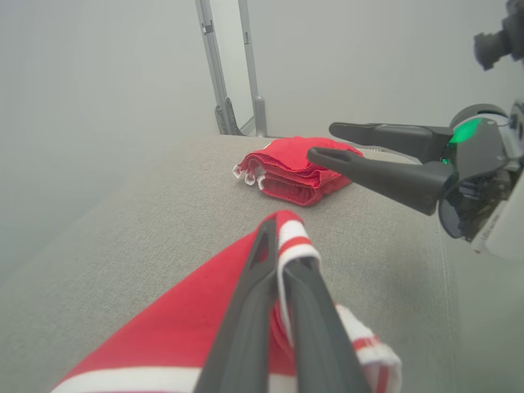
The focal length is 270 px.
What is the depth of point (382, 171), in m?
0.152
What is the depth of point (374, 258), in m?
0.291
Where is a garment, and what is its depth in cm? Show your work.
Location: (295, 180)
Opposite edges: (252, 152), (349, 182)
Span in the image = sqrt((349 - 252)**2 + (182 - 152)**2) = 102 px
Actual span ~ 13.7 cm
Depth = focal length * actual span / span in the image = 270 * 13.7 / 102 = 36.3 cm
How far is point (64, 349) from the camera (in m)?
0.224
